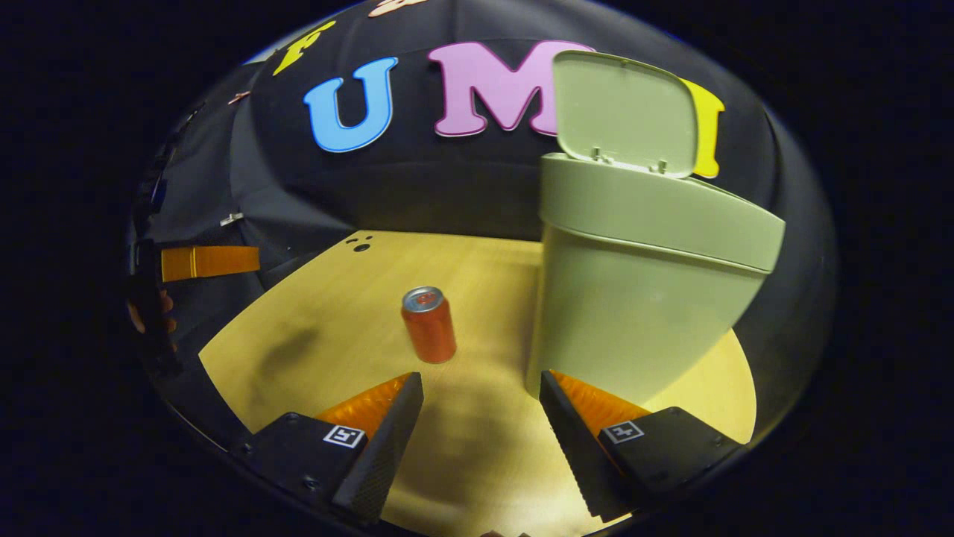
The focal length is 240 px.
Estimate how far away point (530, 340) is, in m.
0.364
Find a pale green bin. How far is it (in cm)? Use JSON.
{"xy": [633, 298], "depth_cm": 12.9}
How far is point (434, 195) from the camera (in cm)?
60.4
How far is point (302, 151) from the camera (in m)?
0.484
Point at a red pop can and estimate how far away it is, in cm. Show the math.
Pixel: (428, 325)
Edges: (406, 329), (452, 321)
Apparent span = sqrt((452 - 406)^2 + (329 - 321)^2) = 47 px
Real span: about 6.0 cm
Depth = focal length * real span / apparent span = 240 * 6.0 / 47 = 30.6 cm
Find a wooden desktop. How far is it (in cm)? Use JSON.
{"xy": [335, 335], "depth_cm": 37.8}
